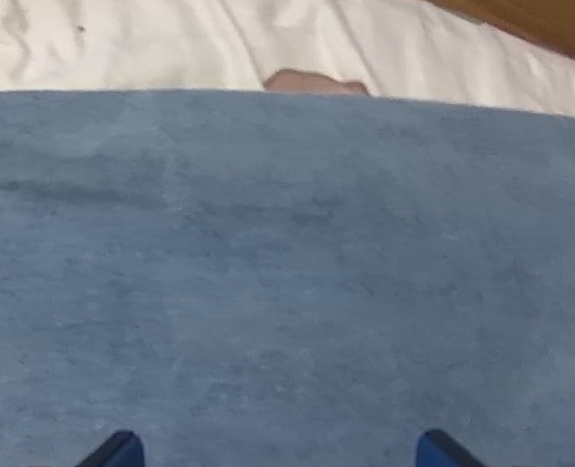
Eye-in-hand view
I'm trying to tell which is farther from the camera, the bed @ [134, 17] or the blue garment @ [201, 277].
bed

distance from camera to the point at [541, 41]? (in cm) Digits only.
46.8

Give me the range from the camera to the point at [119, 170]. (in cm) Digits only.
24.2

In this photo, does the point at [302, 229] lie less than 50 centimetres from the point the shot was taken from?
yes

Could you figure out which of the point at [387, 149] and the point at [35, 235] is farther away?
point at [387, 149]

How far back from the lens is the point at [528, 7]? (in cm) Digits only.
45.9

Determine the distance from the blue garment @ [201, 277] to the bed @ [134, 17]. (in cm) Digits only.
15.3

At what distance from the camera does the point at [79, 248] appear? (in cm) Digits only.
22.3

